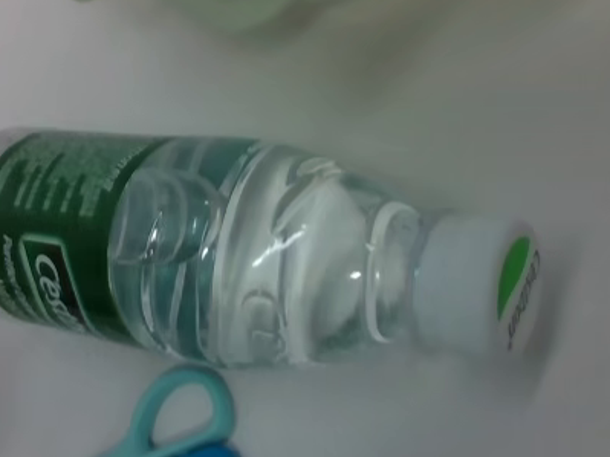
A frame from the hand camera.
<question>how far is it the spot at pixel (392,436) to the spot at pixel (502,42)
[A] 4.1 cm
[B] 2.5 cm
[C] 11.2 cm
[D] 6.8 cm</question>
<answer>C</answer>
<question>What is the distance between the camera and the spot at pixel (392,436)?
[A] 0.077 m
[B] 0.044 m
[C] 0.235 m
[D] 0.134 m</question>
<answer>C</answer>
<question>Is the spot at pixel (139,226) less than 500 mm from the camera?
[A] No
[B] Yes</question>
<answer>B</answer>
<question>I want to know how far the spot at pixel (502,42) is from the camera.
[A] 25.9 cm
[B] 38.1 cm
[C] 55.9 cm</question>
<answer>A</answer>
